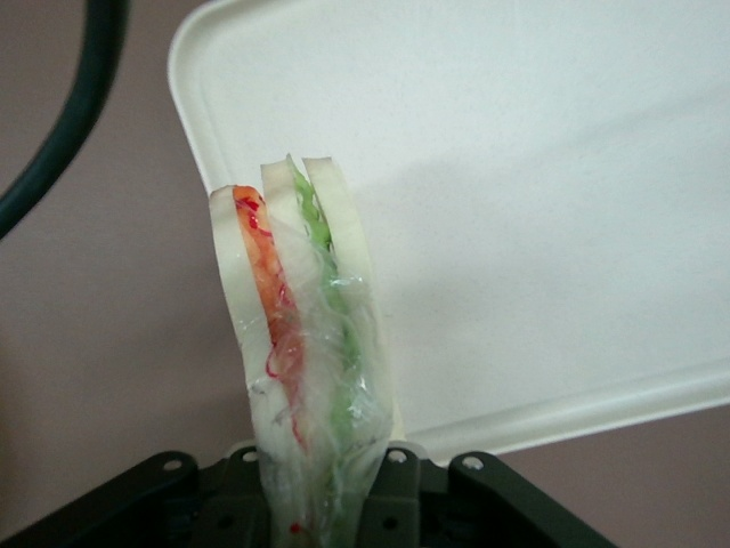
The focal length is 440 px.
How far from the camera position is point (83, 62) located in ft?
0.78

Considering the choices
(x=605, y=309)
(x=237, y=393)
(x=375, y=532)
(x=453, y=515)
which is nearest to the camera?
(x=375, y=532)

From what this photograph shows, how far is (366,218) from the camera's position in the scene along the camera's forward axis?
23.7cm

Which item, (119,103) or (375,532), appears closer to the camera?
(375,532)

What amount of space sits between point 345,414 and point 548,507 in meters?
0.05

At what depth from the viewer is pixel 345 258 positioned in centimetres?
14.4

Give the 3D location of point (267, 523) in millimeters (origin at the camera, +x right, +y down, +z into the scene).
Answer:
(-23, 54, 98)

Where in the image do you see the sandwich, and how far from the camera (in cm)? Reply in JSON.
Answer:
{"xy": [302, 353], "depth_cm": 12.5}

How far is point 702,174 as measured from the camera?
21.7 centimetres

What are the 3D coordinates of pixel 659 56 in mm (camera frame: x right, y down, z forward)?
(139, -106, 209)

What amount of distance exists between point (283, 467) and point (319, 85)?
18.7 cm

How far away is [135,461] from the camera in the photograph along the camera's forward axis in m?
0.28

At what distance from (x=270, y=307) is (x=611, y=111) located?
7.60 inches

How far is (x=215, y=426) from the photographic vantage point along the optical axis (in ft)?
0.90

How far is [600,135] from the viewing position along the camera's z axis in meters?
0.22

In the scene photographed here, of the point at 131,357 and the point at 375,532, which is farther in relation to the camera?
the point at 131,357

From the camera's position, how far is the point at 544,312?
237 mm

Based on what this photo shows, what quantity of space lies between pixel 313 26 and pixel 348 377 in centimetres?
18.4
